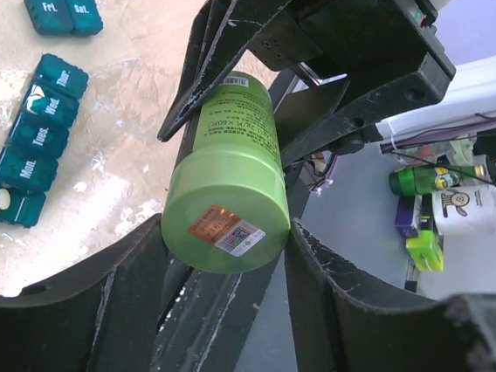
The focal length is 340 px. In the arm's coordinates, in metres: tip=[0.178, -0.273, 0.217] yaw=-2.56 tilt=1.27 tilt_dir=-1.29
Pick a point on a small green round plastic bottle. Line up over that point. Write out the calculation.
Small green round plastic bottle: at (224, 218)
Where the gripper would land: (66, 246)
Gap right in the picture ≈ -0.017 m, ignoring height (the point only appears right of the landing spot because of the viewpoint)
Gap up in the picture ≈ -0.003 m
Picture right, in the arm's axes = (cos(yaw), sin(yaw)) = (cos(-2.56), sin(-2.56)) = (-0.836, -0.549)
Picture up, in the arm's axes = (-sin(yaw), cos(yaw)) = (0.549, -0.836)
Move = gap right × picture right + gap up × picture up = -0.017 × (-0.836, -0.549) + (-0.003) × (0.549, -0.836) = (0.013, 0.012) m
Goal = tip + move = (0.178, -0.273) + (0.013, 0.012) = (0.191, -0.261) m
Distance to move = √(0.013² + 0.012²) = 0.018 m
Lined up before moving (within 0.02 m)? 0.018 < 0.02, so yes
